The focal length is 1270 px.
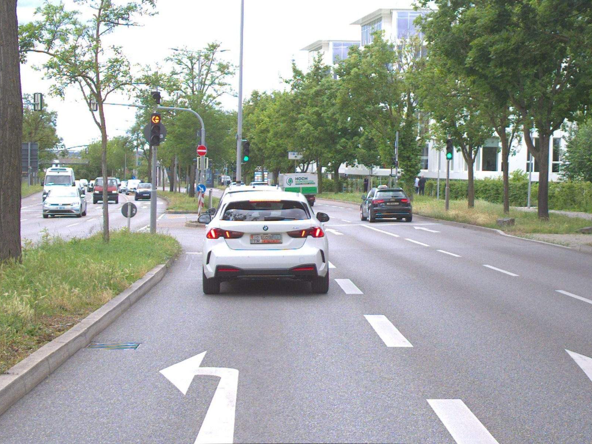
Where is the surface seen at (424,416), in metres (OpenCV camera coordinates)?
(0.86, 1.29, 8.49)

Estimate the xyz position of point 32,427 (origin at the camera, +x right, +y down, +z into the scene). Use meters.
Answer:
(-1.70, 1.31, 8.16)

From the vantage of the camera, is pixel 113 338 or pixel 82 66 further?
pixel 82 66

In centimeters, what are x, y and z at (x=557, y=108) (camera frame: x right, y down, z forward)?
(896, -388, 4345)

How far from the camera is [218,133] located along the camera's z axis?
69.4 meters

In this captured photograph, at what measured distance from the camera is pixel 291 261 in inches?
687

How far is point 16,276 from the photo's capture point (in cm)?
1544

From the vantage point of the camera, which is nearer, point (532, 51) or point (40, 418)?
point (40, 418)

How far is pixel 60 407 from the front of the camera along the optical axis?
29.1 ft

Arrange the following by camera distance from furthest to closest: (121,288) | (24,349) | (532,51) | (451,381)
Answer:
(532,51)
(121,288)
(24,349)
(451,381)

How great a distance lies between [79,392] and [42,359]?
0.75 m

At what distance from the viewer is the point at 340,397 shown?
30.5 ft

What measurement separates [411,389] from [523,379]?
45.3 inches

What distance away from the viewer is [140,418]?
8.39 meters

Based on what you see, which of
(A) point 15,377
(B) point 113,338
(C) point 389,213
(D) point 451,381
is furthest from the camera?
(C) point 389,213

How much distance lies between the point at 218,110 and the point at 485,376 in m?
66.3

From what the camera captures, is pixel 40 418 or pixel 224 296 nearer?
pixel 40 418

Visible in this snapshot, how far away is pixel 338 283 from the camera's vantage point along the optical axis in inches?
789

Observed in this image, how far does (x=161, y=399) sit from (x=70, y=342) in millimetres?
2457

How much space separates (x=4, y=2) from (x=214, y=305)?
195 inches

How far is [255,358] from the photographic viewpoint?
1140 centimetres

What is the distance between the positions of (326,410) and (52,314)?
18.4ft

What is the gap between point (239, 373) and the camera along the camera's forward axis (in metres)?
10.4
